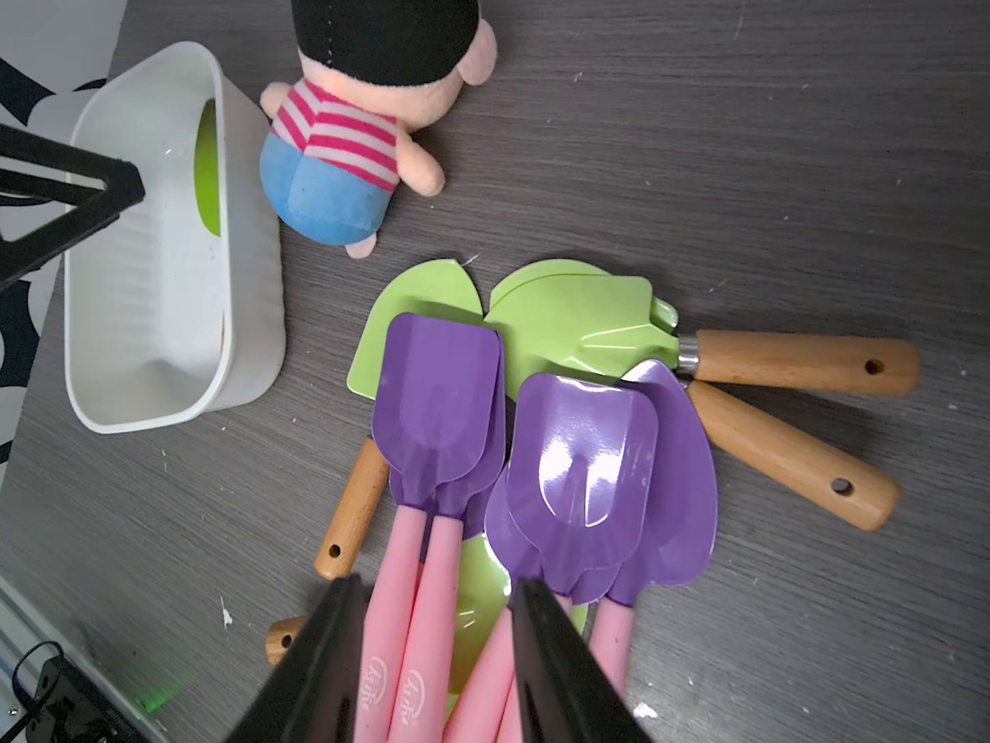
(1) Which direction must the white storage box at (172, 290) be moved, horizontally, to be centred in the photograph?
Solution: right
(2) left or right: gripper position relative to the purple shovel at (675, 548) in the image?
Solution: left
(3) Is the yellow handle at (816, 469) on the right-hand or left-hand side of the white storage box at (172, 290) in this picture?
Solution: right
